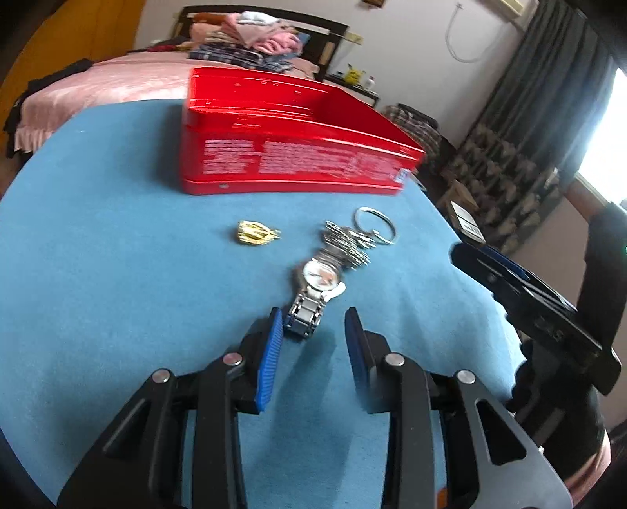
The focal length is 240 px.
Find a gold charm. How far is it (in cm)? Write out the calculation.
Pixel: (251, 232)
Edges: (237, 231), (279, 236)
Apparent size = √((279 − 237)² + (236 − 231)²) = 42 px
True size ≈ 2.9 cm
Distance = focal length × true size ÷ apparent size = 240 × 2.9 ÷ 42 = 16.6 cm
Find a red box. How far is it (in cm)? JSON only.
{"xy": [255, 131], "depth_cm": 14.6}
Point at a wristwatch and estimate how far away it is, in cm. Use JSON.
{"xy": [318, 278], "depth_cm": 14.8}
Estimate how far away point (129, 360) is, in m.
0.082
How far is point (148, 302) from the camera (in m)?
0.105
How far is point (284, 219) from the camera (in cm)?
18.2
